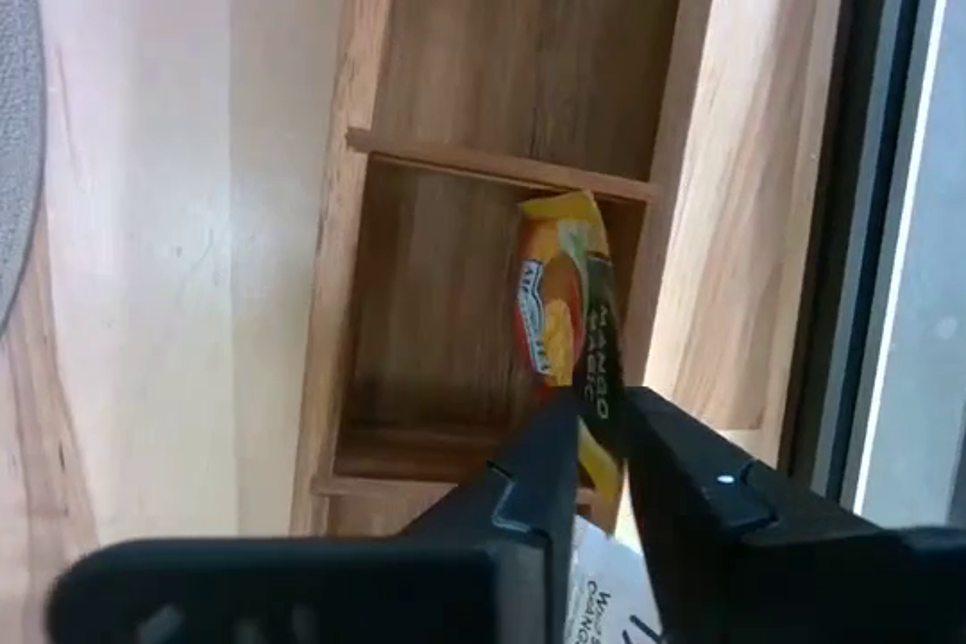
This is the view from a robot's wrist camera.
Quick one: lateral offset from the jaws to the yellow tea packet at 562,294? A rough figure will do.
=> Looks like 1 centimetre to the left.
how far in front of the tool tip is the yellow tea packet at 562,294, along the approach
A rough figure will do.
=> About 3 centimetres.
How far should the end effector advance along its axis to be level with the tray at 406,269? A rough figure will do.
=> 7 centimetres or so.
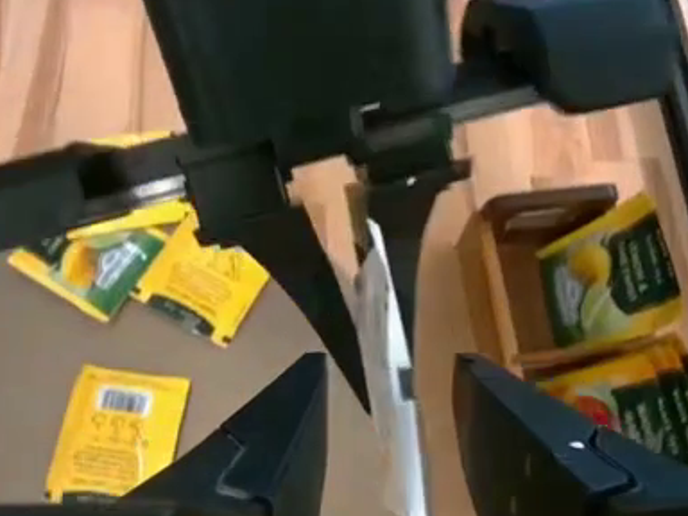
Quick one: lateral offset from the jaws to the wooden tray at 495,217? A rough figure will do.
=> Looks like 7 centimetres to the right.
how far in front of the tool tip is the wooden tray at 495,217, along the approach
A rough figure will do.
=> About 20 centimetres.
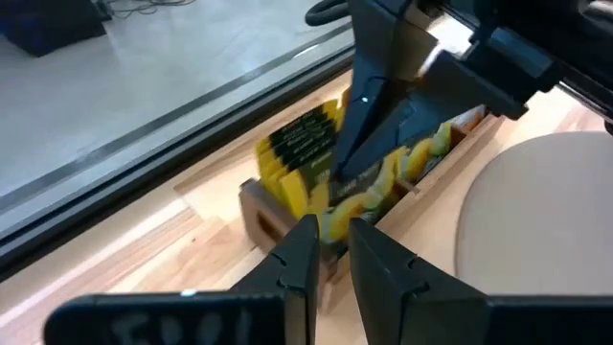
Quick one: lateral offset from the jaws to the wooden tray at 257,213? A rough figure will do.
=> Looks like 4 centimetres to the left.
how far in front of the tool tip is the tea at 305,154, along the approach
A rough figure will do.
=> About 7 centimetres.
